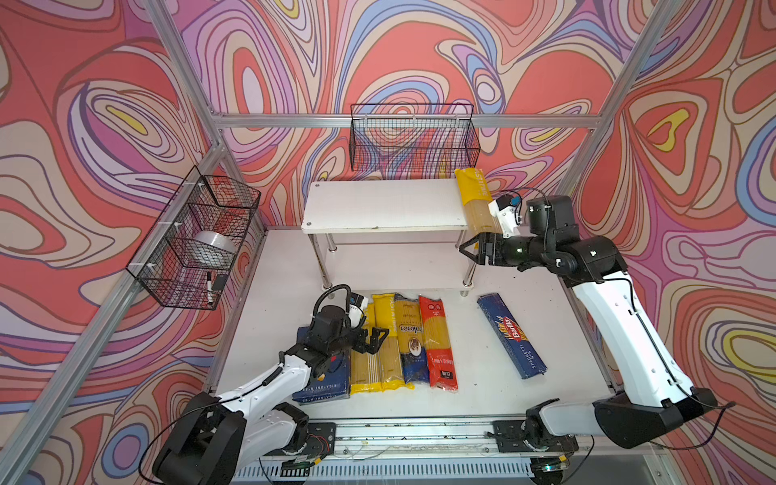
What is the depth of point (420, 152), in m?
1.044
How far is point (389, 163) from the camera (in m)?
1.065
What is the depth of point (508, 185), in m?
1.143
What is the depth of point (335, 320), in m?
0.666
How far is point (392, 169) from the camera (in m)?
1.095
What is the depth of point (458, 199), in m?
0.814
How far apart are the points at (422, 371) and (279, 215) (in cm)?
83.5
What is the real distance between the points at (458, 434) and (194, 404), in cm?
61.5
